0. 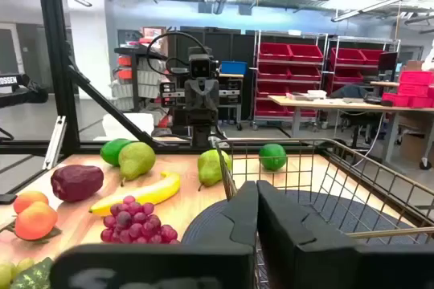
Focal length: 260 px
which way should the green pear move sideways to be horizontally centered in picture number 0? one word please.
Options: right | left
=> right
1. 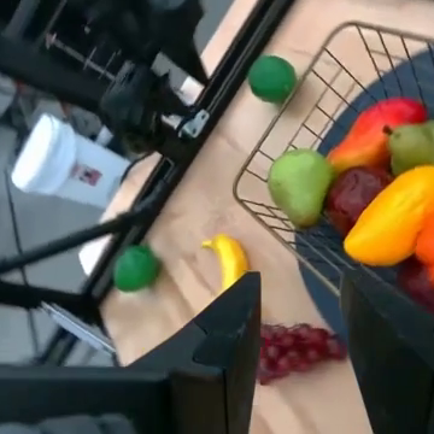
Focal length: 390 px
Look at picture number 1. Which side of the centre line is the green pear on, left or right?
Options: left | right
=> right
